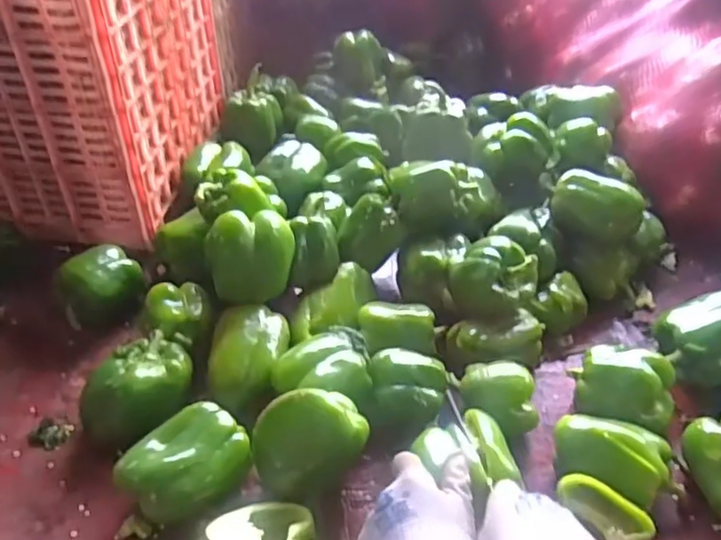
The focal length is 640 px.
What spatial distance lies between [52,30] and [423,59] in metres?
0.85

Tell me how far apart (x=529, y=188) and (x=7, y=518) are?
2.377 feet

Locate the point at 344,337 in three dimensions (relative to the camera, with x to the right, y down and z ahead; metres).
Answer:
(-0.017, 0.071, 0.676)

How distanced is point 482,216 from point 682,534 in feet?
1.38

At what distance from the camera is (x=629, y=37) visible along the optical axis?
1080 millimetres

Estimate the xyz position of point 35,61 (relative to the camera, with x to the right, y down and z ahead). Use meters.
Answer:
(-0.387, -0.248, 0.755)

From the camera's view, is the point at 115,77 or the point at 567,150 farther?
the point at 567,150

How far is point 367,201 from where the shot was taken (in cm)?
82.9

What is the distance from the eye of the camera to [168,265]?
2.748ft

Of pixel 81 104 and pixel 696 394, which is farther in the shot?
pixel 81 104

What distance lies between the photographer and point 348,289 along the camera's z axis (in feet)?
2.42

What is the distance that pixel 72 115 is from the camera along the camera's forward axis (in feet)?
2.56

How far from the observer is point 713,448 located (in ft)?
1.94

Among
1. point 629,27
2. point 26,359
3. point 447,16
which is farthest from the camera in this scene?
point 447,16

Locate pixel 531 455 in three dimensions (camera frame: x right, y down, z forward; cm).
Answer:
(17.7, 19.2, 66.2)

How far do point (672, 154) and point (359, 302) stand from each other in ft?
1.71

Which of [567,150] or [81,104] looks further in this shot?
[567,150]

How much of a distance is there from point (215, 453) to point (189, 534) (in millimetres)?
90

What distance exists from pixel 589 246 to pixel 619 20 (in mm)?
530

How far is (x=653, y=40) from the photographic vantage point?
3.403ft

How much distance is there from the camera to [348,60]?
1189 mm

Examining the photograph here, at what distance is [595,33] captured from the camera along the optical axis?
114.1 cm

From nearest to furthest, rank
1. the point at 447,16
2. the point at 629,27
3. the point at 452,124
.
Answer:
1. the point at 452,124
2. the point at 629,27
3. the point at 447,16
